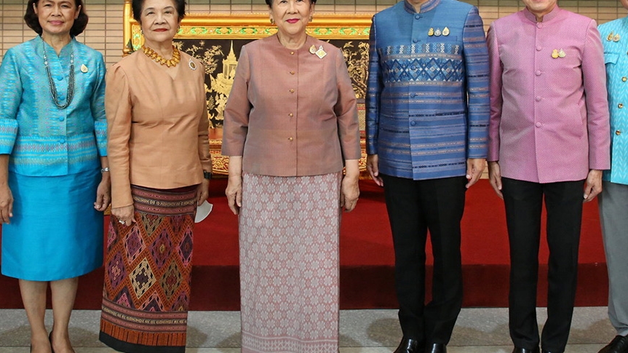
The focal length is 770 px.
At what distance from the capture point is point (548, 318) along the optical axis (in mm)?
2895

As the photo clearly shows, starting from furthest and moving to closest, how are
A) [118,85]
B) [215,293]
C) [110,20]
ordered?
1. [110,20]
2. [215,293]
3. [118,85]

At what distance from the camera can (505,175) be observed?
113 inches

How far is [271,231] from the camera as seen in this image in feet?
8.98

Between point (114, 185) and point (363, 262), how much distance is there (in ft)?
4.71

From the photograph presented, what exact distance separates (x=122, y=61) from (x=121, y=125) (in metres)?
0.22

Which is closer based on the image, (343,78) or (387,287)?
(343,78)

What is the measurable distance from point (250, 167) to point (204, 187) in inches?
11.5

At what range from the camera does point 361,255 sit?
3829 millimetres

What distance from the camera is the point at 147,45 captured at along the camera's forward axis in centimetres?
270

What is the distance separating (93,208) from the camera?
290 cm

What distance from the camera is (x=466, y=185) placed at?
2.87 metres

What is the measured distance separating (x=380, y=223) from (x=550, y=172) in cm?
196

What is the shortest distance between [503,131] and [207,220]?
234 centimetres

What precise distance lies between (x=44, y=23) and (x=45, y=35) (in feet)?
0.21

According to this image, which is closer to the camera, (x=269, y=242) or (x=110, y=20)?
(x=269, y=242)

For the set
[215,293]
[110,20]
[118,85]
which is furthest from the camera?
[110,20]

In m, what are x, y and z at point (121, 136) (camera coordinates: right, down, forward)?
(-0.67, -0.14, 2.66)

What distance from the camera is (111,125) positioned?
2665mm

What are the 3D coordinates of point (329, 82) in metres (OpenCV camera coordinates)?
(0.05, -0.33, 2.67)

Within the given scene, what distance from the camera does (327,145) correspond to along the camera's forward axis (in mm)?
2710

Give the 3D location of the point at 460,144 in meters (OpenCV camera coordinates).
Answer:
(0.53, -0.12, 2.80)

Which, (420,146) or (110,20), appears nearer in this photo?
(420,146)
